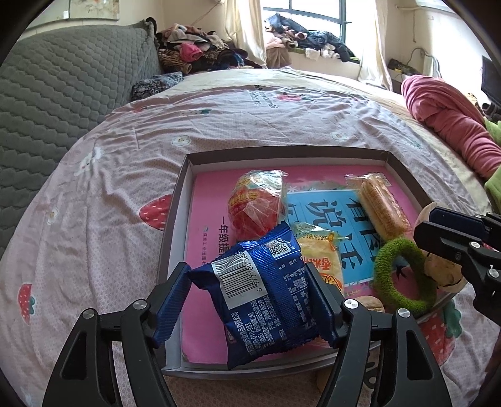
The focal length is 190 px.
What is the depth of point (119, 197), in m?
0.221
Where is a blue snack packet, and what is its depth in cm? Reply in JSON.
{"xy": [266, 297], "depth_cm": 9.4}
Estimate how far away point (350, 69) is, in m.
1.848
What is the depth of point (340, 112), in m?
0.383
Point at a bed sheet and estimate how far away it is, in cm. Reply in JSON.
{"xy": [219, 125], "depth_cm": 32.7}
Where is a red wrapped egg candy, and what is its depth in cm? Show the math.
Pixel: (257, 203)
Opposite edges: (227, 205), (283, 205)
Size in pixels = 283 - 227 = 56 px
Actual size ≈ 4.6 cm
Distance = focal length * actual size / size in pixels = 190 * 4.6 / 56 = 15.6 cm
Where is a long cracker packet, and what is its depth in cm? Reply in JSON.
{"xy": [380, 208], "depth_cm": 16.6}
